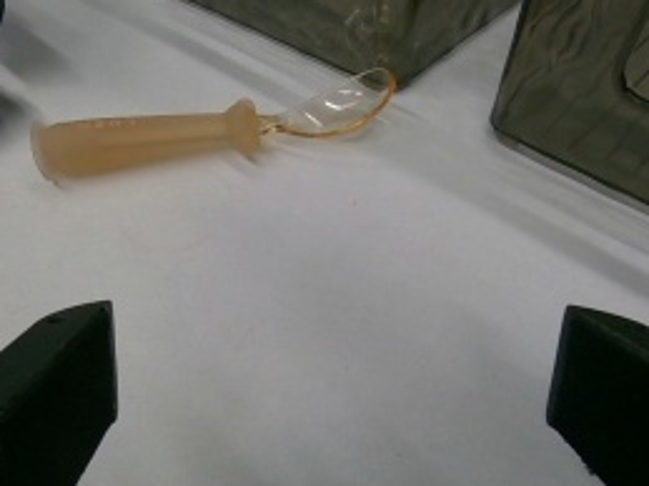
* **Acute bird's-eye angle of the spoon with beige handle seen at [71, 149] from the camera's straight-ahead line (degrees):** 70
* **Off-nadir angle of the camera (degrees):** 41
